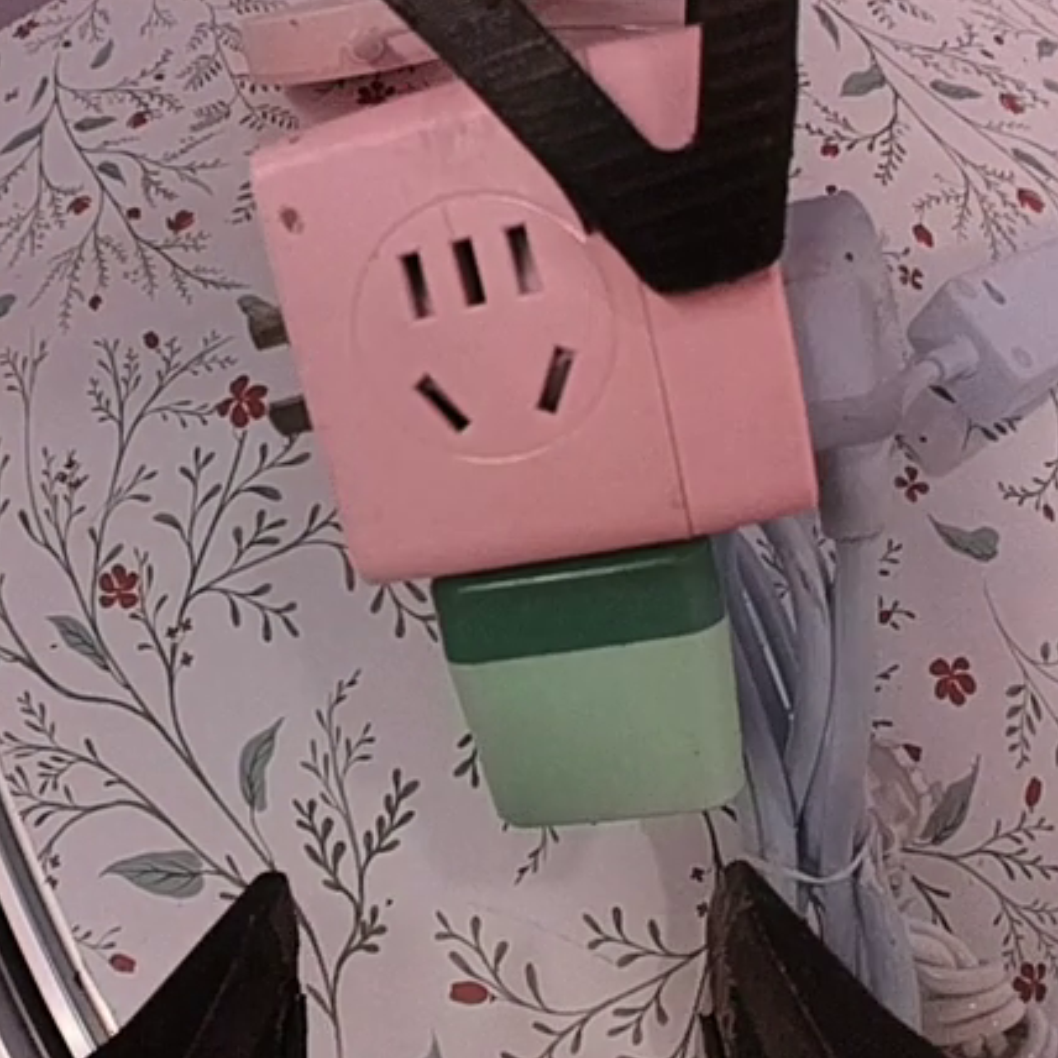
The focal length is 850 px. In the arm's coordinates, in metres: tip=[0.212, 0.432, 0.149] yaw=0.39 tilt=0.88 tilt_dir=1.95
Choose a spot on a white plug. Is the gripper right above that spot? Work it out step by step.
White plug: at (1044, 312)
Going straight down, the gripper lands at: (495, 879)
Gap right in the image: about 0.181 m
Gap up in the image: about 0.151 m
Image right, in the arm's axes = (cos(yaw), sin(yaw)) = (cos(0.39), sin(0.39)) = (0.925, 0.380)
Image up, in the arm's axes = (-sin(yaw), cos(yaw)) = (-0.380, 0.925)
Move = gap right * image right + gap up * image up = 0.181 * (0.925, 0.380) + 0.151 * (-0.380, 0.925) = (0.110, 0.208) m
Target = tip + move = (0.212, 0.432) + (0.110, 0.208) = (0.322, 0.640) m
Length of the move = sqrt(0.110^2 + 0.208^2) = 0.235 m
Lined up (within 0.02 m)? 0.235 >= 0.02, so no
